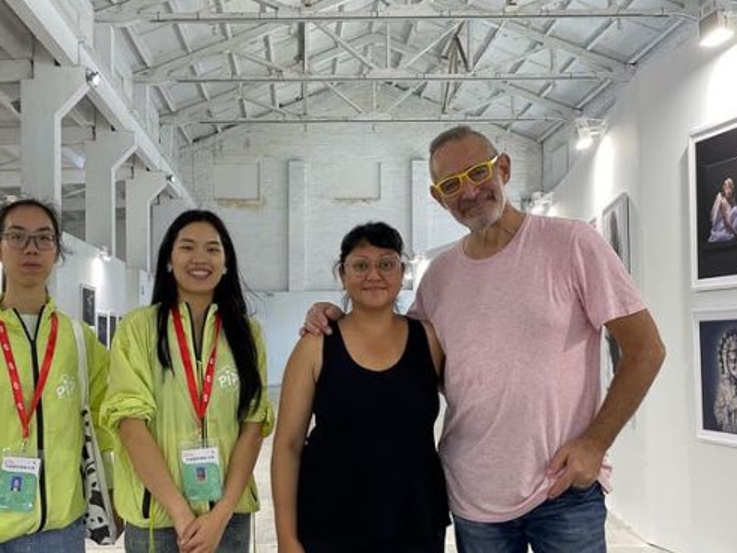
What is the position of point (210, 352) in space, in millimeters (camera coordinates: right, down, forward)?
(-437, 210, 2255)

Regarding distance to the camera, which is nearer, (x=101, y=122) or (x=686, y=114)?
(x=686, y=114)

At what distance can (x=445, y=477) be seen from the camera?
232 cm

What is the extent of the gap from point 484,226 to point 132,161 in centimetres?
1739

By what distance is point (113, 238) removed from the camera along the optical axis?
15253mm

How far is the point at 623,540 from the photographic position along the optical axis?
6.06 m

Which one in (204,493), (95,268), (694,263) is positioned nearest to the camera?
(204,493)

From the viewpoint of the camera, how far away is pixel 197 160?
77.4 ft

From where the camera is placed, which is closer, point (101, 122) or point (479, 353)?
point (479, 353)

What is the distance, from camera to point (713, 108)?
5419 millimetres

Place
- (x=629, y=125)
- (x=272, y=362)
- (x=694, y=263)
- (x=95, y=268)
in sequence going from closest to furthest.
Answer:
(x=694, y=263)
(x=629, y=125)
(x=95, y=268)
(x=272, y=362)

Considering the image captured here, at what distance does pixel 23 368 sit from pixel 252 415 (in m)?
0.64

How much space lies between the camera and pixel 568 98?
2148cm

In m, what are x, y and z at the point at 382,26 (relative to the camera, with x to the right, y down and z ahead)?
(0.30, -6.37, 21.68)

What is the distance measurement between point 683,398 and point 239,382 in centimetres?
417

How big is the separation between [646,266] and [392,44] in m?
16.3

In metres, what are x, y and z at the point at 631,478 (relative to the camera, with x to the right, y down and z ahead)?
(1.99, 1.55, 6.50)

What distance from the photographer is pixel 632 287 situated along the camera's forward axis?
2.34 m

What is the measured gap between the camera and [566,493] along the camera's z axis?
7.35 feet

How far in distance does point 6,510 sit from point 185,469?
47cm

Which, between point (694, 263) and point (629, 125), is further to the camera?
point (629, 125)

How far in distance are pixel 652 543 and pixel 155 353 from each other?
483 centimetres

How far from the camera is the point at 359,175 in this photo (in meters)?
23.9
